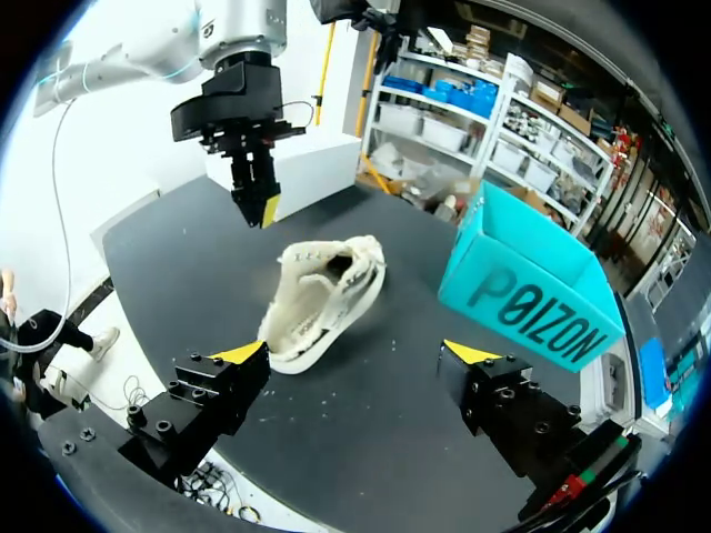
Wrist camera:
The black table @ <177, 257> further away than the teal shoebox @ <528, 294>?

yes

Find the depth of the spot at pixel <423, 189>.

69.4 inches

Report the depth value at the white box @ <306, 167>.

18.4 inches

Of the spot at pixel <487, 193> and the spot at pixel <243, 255>, which one is farther from the camera?

the spot at pixel <487, 193>

Estimate the camera's range to the spot at pixel <220, 112>.

5.3 inches

Looking at this photo, is the spot at pixel <330, 127> or the spot at pixel <519, 220> farther from where the picture was taken?

the spot at pixel <330, 127>

Guess how far the spot at pixel <461, 91> is from the lens.

60.2 inches

